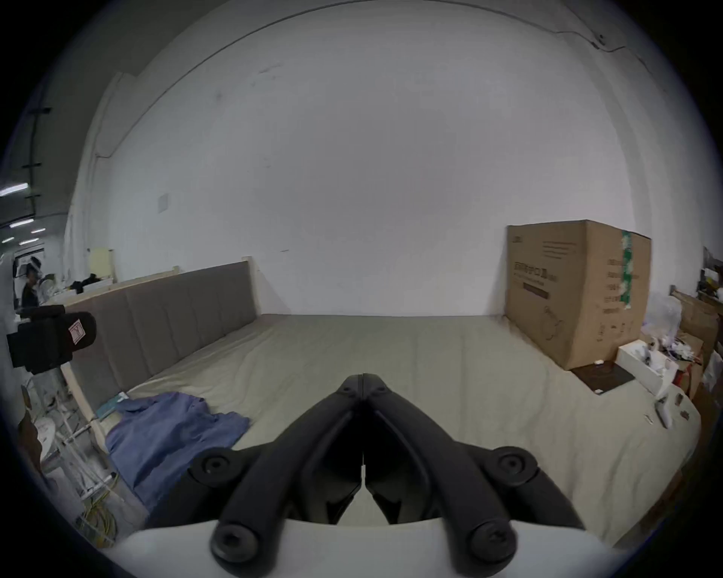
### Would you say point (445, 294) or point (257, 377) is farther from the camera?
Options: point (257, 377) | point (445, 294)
point (445, 294)

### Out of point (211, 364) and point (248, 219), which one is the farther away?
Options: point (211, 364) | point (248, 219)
point (248, 219)

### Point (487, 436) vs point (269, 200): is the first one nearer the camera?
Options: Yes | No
Yes

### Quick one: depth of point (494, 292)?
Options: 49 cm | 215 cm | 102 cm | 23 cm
102 cm

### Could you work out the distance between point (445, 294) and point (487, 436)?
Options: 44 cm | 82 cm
82 cm

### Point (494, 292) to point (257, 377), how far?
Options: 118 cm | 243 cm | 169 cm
118 cm

